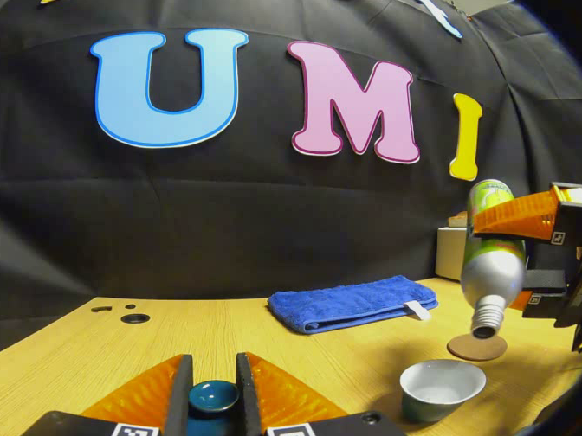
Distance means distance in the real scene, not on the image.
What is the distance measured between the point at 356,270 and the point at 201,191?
1.445 ft

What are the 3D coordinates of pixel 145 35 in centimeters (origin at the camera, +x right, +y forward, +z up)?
(-26.6, 40.9, 45.6)

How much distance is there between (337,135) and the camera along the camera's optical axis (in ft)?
1.95

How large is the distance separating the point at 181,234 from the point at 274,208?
202 mm

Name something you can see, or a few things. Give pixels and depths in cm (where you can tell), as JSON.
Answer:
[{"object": "round brown coaster", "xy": [477, 346]}, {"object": "white toaster", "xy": [452, 251], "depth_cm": 73.2}, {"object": "uncovered teacup", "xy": [442, 388]}, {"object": "wooden table", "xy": [77, 362], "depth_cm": 21.5}, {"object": "folded blue towel", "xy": [351, 304], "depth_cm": 50.4}, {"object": "water bottle", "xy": [490, 263]}]

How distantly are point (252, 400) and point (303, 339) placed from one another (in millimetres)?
339

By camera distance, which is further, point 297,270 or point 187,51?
point 297,270

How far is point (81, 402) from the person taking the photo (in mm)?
145

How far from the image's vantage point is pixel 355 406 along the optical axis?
0.678ft

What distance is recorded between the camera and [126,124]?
437mm

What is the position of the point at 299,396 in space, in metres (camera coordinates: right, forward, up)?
(0.009, 0.092, -0.081)

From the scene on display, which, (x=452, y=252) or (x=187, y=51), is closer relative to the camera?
(x=187, y=51)

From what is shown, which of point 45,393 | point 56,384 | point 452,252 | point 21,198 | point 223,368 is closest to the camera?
point 45,393

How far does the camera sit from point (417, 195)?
716mm

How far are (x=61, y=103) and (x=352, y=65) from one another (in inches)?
26.04

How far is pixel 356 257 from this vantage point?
0.69 meters

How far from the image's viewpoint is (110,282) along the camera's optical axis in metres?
0.49

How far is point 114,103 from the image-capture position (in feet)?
1.37
